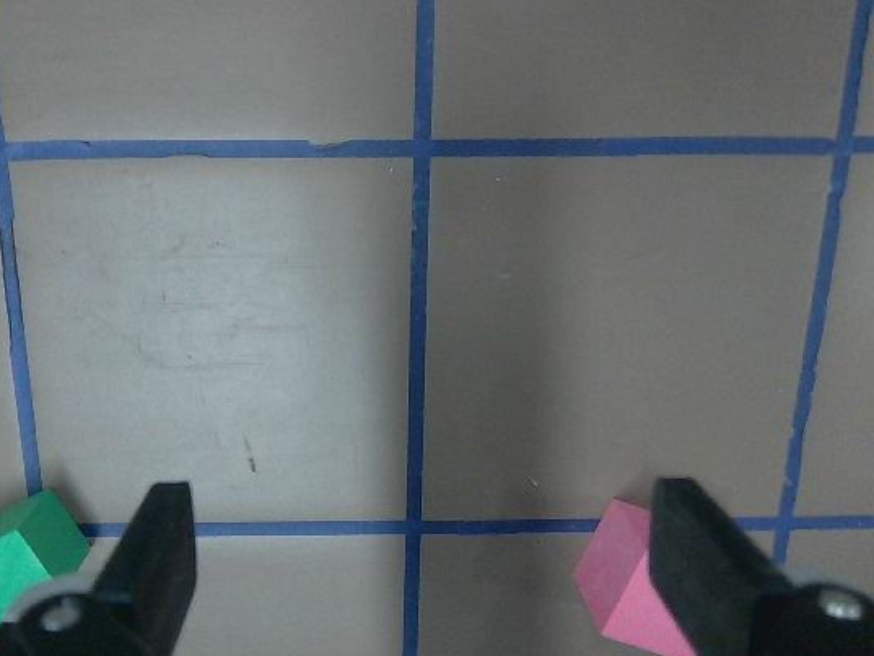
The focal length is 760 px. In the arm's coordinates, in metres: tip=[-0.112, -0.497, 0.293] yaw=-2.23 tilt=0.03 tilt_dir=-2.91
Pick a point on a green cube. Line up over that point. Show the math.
Green cube: at (25, 546)
Spot straight below the gripper: (385, 266)
Offset right in the image ≈ -0.208 m
Offset up in the image ≈ -0.148 m
Image right, in the arm's axes = (cos(yaw), sin(yaw)) = (cos(-2.23), sin(-2.23)) = (-0.612, -0.790)
Image up, in the arm's axes = (-sin(yaw), cos(yaw)) = (0.790, -0.612)
Move = offset right × image right + offset up × image up = -0.208 × (-0.612, -0.790) + (-0.148) × (0.790, -0.612) = (0.010, 0.255) m
Target = tip + move = (-0.112, -0.497) + (0.010, 0.255) = (-0.102, -0.242) m
Length of the move = √(0.010² + 0.255²) = 0.255 m
Lined up before moving (within 0.02 m)? 0.255 ≥ 0.02, so no
